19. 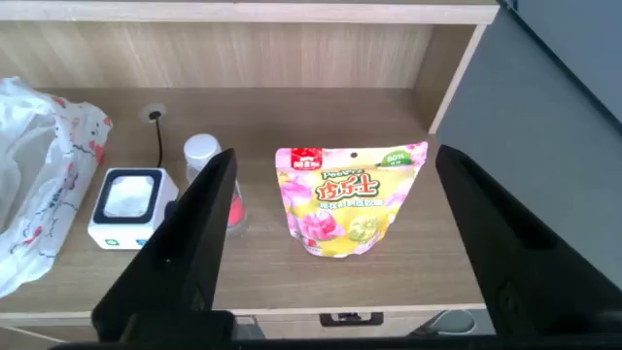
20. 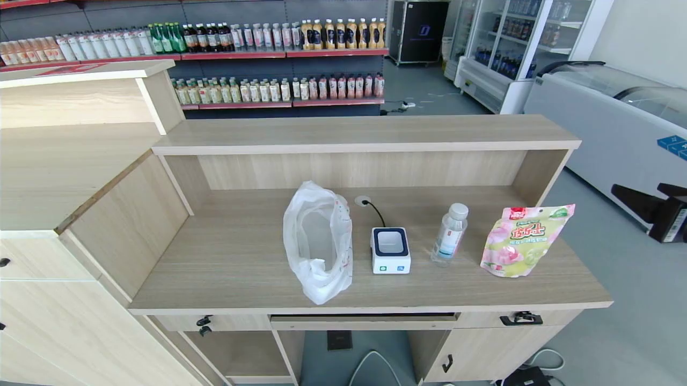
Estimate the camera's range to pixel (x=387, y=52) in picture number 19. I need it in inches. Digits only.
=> 25.7
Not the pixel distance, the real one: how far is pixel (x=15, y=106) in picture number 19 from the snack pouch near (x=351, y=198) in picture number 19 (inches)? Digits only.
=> 24.7
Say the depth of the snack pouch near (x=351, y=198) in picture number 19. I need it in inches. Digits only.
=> 15.2
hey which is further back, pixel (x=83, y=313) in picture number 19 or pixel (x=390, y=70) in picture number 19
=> pixel (x=390, y=70) in picture number 19
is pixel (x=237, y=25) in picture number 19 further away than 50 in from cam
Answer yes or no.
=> No.
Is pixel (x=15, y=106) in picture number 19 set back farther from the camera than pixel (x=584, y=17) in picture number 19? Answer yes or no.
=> No.
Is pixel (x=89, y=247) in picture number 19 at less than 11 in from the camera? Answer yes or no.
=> No.
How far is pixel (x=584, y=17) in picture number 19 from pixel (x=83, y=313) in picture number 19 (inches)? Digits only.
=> 99.6
